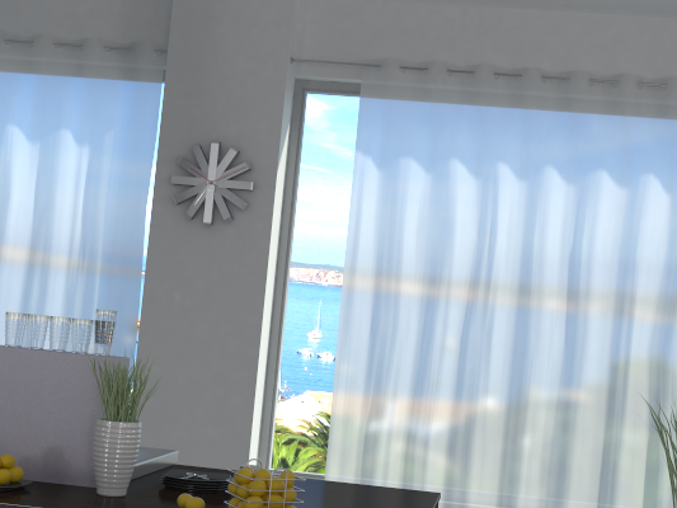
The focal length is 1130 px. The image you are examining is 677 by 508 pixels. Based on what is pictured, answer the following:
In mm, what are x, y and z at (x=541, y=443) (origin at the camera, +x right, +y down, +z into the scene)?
(1185, 1107, 6488)

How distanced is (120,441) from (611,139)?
13.0 feet

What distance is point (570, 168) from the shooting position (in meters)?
6.58

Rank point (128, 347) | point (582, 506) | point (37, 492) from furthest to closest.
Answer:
point (128, 347), point (582, 506), point (37, 492)

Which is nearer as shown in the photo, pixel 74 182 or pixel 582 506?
pixel 582 506

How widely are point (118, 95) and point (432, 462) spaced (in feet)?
9.76

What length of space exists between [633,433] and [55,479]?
371cm

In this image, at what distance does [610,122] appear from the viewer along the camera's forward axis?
261 inches

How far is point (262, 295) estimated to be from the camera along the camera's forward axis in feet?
22.2

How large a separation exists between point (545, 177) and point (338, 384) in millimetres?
1749

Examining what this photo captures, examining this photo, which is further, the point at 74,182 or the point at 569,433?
the point at 74,182

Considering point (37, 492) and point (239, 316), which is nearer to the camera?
point (37, 492)

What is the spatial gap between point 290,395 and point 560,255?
73.5 inches

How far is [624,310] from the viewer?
21.4ft

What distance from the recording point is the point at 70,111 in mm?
7146

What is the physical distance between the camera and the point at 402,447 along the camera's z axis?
21.6 ft

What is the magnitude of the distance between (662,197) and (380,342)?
186 cm

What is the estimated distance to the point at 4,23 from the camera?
7.31 metres

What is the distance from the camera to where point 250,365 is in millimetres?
6732

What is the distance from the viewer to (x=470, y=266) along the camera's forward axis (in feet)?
21.7

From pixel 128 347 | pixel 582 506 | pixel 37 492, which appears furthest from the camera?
pixel 128 347

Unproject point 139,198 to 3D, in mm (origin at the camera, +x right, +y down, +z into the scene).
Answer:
(-1219, -336, 6989)

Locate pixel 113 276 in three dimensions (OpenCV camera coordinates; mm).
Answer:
(-1369, 138, 6955)
